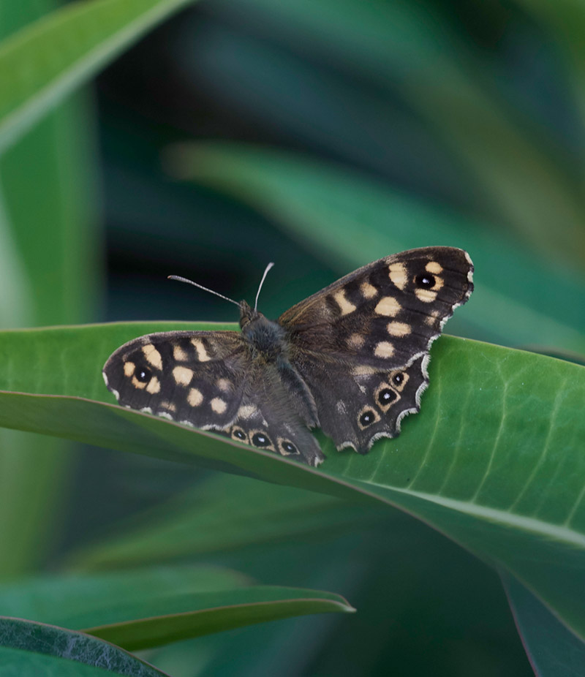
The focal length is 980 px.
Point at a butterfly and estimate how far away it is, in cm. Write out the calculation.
Location: (305, 360)
Edge pixels: (123, 404), (469, 296)
Span in pixels = √((469 − 123)² + (404 − 296)²) = 362 px
Real span ≈ 4.3 cm
Depth = focal length × real span / span in pixels = 980 × 4.3 / 362 = 11.6 cm
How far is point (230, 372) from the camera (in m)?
0.12
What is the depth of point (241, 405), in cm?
12.0
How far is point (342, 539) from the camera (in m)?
0.12
